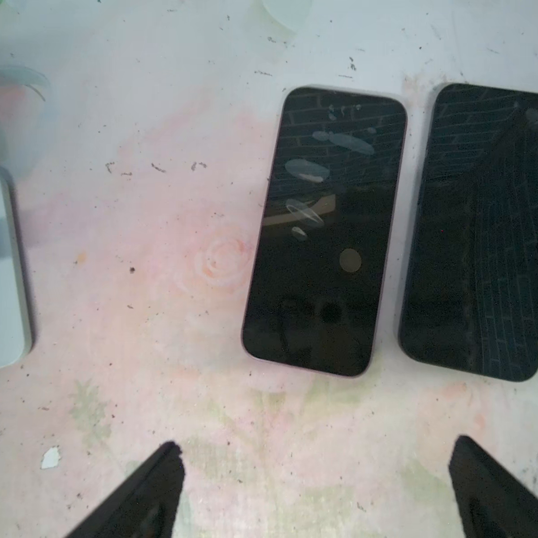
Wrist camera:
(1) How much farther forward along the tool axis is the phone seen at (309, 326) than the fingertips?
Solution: Roughly 2.9 in
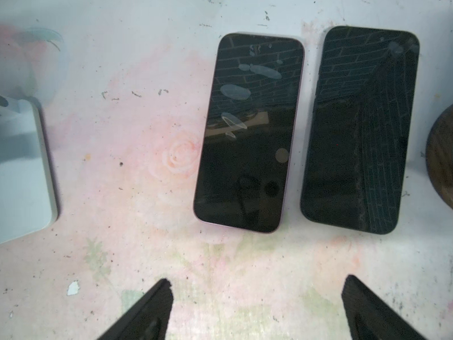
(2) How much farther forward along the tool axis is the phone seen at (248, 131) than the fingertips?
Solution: Roughly 3.6 in
